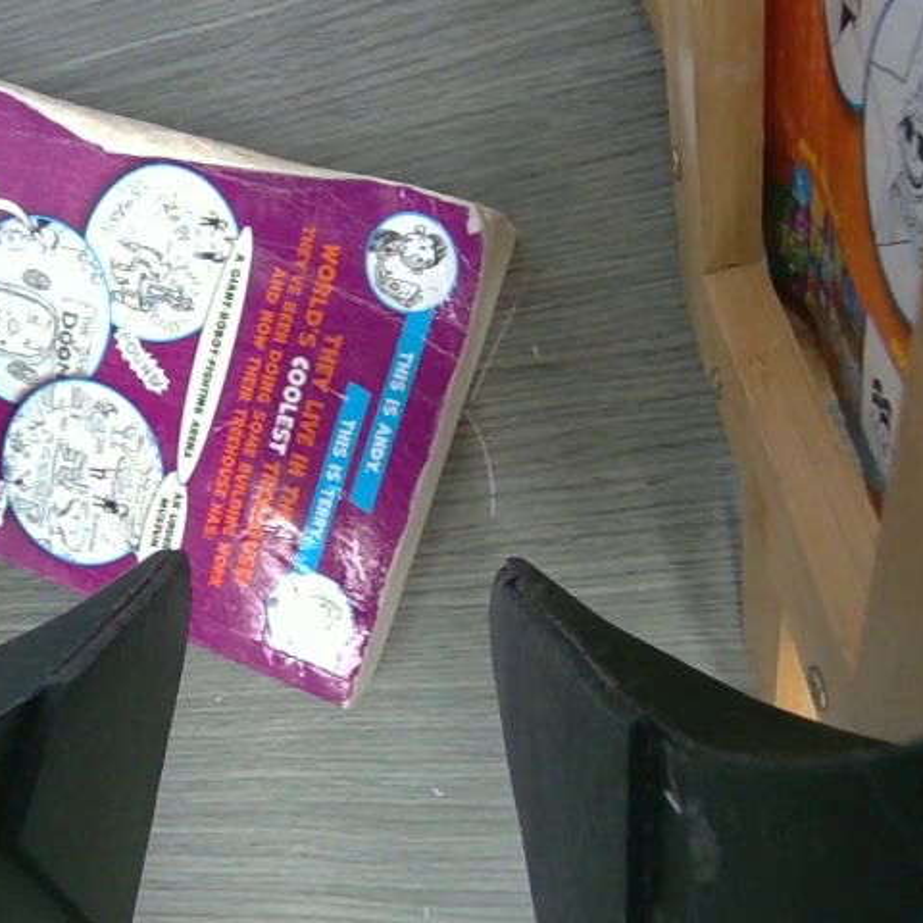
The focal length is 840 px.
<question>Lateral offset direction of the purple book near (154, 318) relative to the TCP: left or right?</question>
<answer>Left</answer>
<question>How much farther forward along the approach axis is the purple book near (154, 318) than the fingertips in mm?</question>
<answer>86 millimeters</answer>
